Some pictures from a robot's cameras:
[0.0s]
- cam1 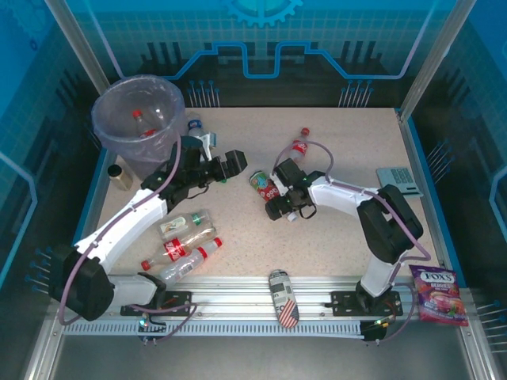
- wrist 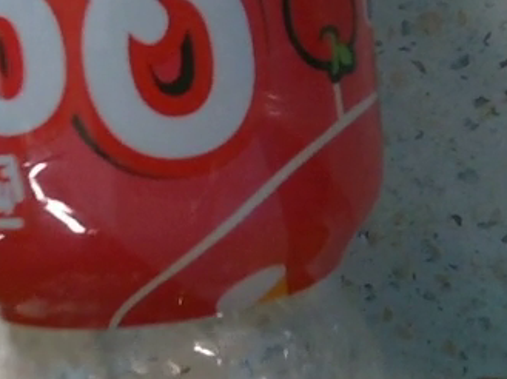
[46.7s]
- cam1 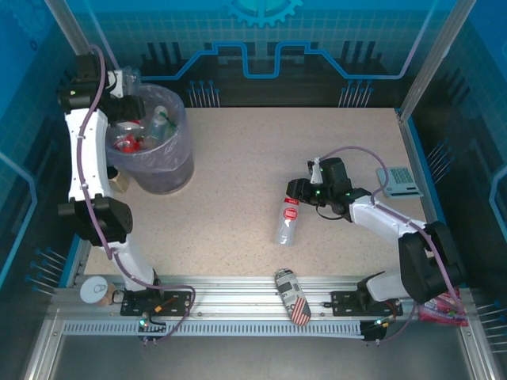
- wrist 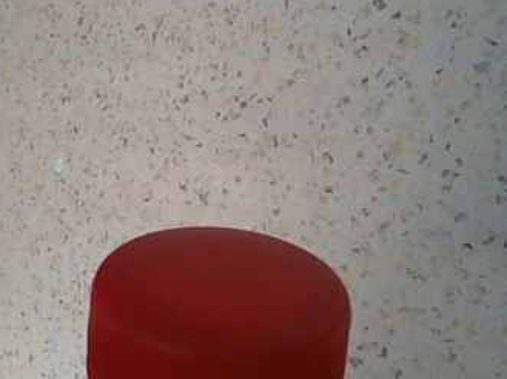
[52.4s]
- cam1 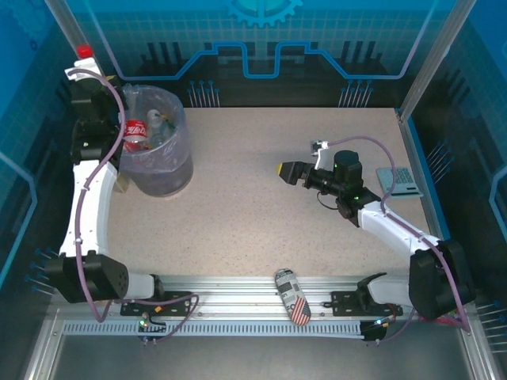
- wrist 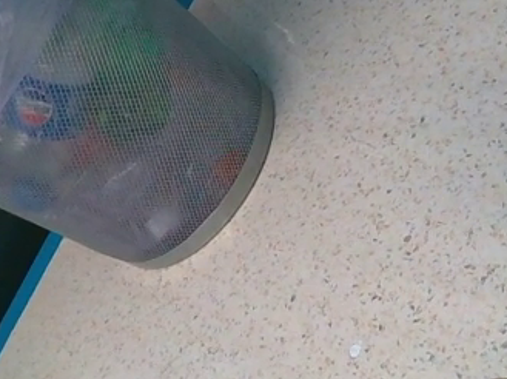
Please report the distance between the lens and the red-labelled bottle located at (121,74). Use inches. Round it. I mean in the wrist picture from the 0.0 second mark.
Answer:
Estimated at 2in.
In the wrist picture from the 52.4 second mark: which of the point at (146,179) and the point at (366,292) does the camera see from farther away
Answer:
That would be the point at (146,179).
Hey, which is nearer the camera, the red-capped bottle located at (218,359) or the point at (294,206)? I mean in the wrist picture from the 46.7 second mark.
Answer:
It's the red-capped bottle located at (218,359).
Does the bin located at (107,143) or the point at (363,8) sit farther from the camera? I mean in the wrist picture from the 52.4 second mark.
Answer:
The point at (363,8) is more distant.
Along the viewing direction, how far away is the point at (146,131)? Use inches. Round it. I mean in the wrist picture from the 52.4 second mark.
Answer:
Somewhere near 17in.
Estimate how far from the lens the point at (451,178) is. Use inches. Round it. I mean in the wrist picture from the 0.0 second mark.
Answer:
Close to 5in.
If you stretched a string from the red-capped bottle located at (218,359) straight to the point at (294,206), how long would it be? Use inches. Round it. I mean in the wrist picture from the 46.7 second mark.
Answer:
Around 6in, point to point.
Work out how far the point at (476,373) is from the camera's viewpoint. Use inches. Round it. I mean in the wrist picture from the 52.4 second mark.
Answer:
It's 12in away.
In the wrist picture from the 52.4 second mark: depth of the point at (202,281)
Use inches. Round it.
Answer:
Somewhere near 19in.
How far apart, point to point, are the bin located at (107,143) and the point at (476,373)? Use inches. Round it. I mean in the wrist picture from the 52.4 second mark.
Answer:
It comes to 11in.
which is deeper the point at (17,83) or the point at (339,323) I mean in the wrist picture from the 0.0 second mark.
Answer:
Probably the point at (339,323).
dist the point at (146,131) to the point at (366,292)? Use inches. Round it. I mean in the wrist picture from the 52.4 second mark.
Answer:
7in
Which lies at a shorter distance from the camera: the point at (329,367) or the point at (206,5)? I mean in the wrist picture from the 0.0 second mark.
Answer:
Closer: the point at (206,5)
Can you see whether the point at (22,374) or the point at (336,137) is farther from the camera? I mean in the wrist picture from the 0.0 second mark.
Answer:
It's the point at (22,374).
